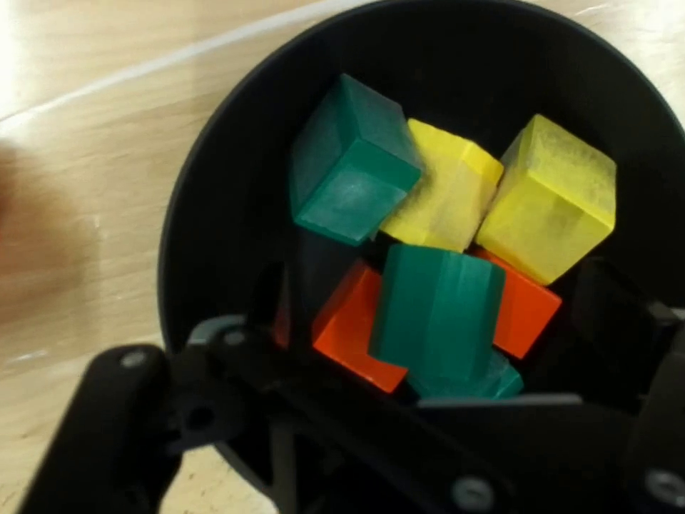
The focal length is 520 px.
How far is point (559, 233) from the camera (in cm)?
17.4
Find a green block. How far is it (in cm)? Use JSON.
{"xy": [354, 158], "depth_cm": 15.2}
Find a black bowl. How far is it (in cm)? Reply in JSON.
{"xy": [481, 63], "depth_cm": 17.2}
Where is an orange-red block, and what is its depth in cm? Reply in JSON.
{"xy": [342, 327], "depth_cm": 19.0}
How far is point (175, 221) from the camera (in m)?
0.147
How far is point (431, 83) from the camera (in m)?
0.182
